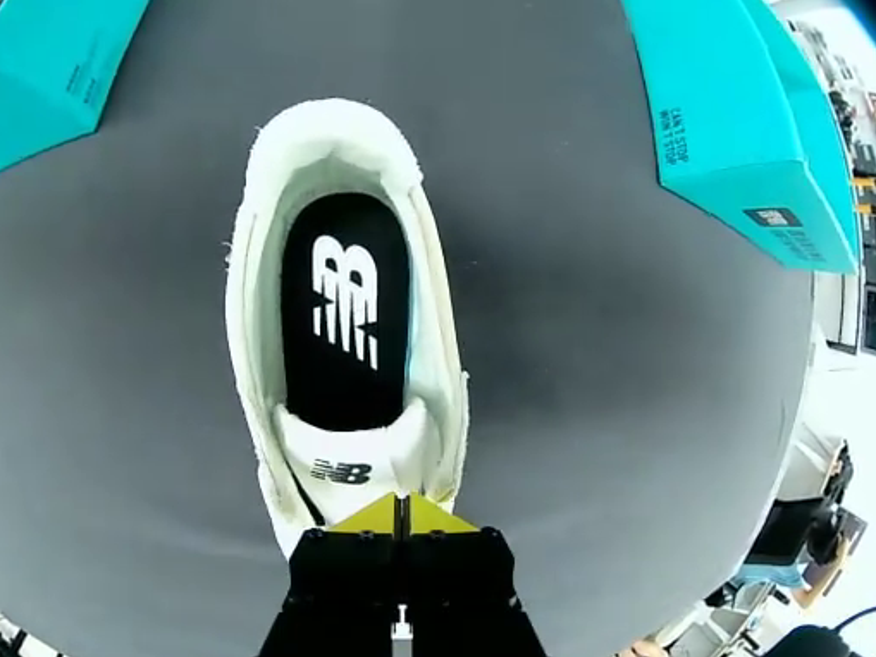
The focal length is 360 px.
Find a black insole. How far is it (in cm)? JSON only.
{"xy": [343, 264], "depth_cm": 15.1}
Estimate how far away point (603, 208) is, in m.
0.21
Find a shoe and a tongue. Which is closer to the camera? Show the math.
Shoe: pixel (351, 384), depth ≈ 16.3 cm
Tongue: pixel (348, 470), depth ≈ 11.6 cm
Comparison: 11.6 < 16.3
Closer: tongue
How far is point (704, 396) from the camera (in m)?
0.27
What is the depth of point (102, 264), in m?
0.16
